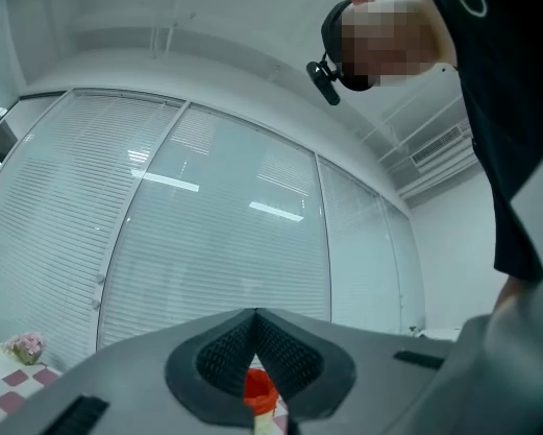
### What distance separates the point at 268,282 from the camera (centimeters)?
About 69.4 cm.

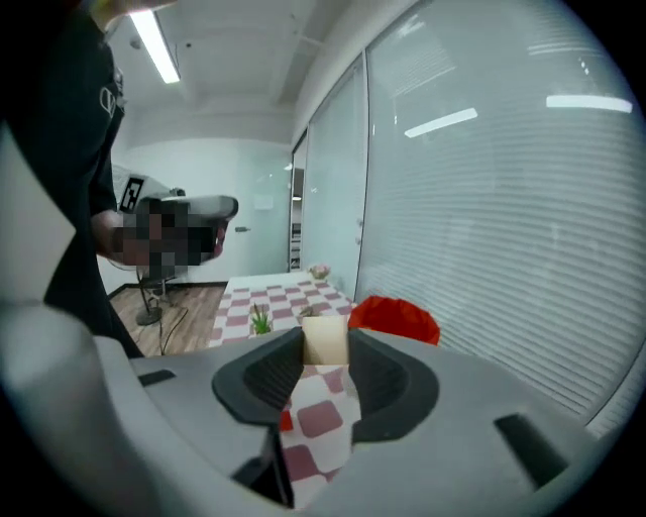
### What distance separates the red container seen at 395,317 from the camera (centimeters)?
About 33.8 cm.

